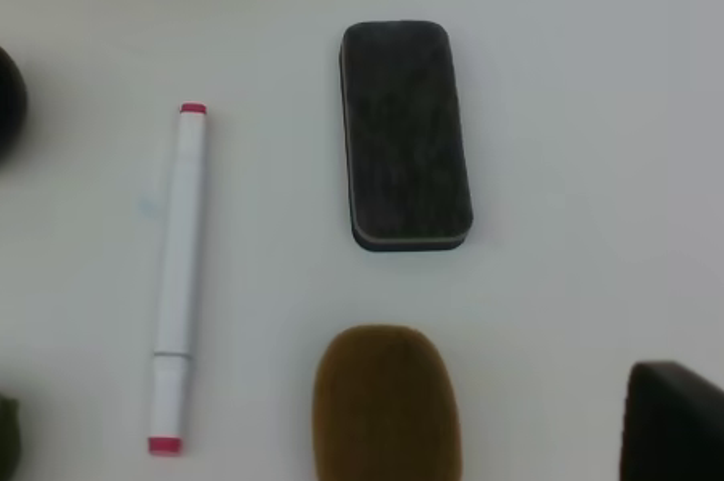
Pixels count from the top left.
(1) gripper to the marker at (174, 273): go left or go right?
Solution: left
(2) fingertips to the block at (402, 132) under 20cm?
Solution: nope
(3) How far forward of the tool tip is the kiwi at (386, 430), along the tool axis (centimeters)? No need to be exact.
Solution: approx. 18cm
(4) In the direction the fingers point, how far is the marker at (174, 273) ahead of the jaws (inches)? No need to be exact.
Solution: approx. 10in
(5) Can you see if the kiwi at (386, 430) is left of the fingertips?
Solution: nope
